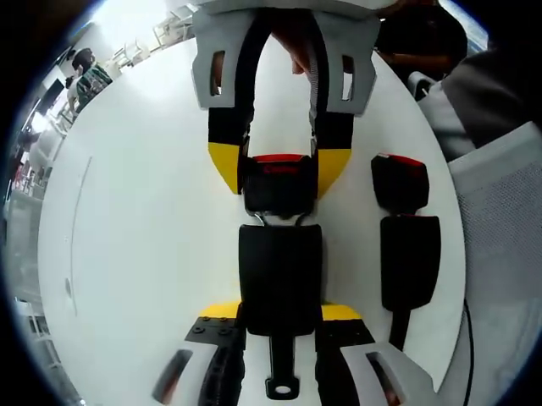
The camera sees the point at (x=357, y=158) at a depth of 150 mm.
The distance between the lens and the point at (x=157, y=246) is 136 mm.
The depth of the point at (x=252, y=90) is 85 mm.
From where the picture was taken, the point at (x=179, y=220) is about 141 mm away.
